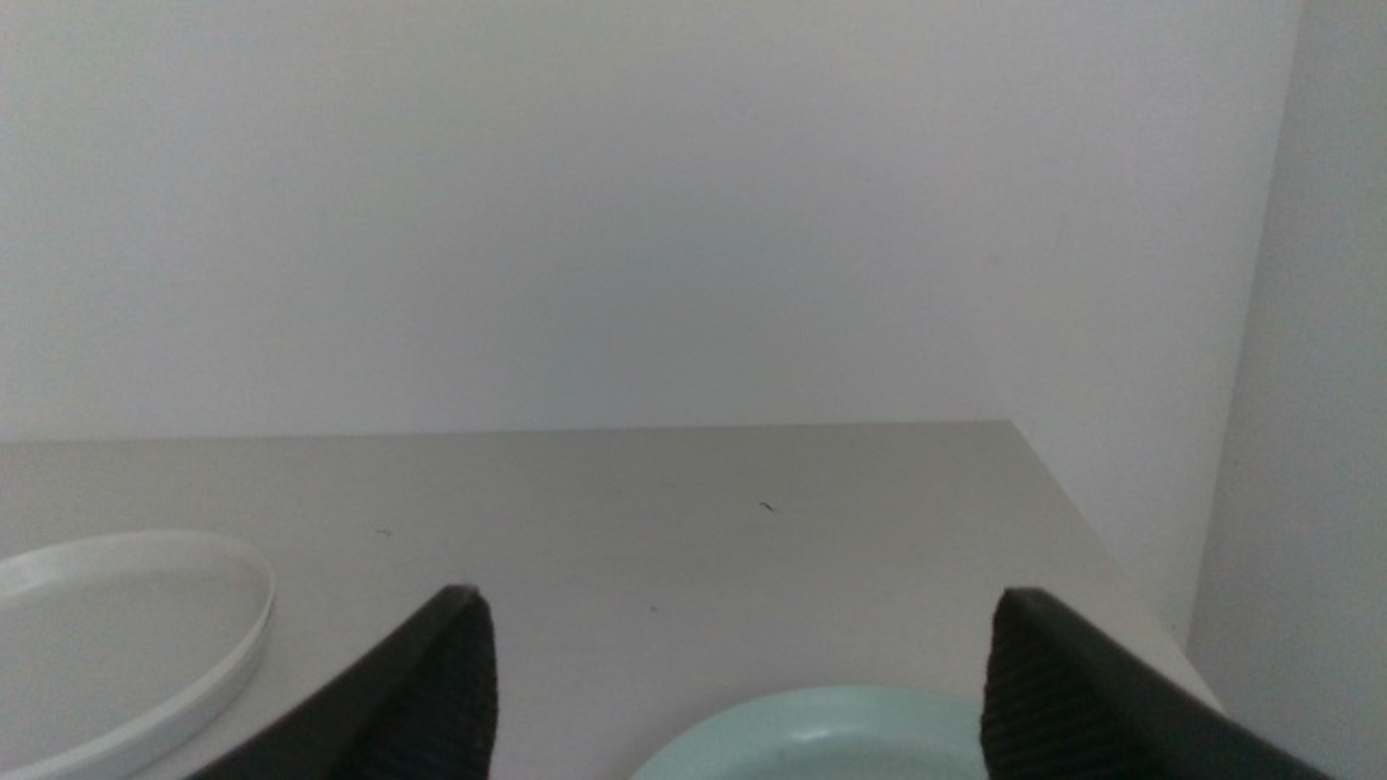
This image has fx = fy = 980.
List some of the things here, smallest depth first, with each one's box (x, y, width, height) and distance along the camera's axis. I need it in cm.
light green plate: [633, 687, 353, 93], 36.5 cm
white oval tray: [0, 531, 275, 249], 44.0 cm

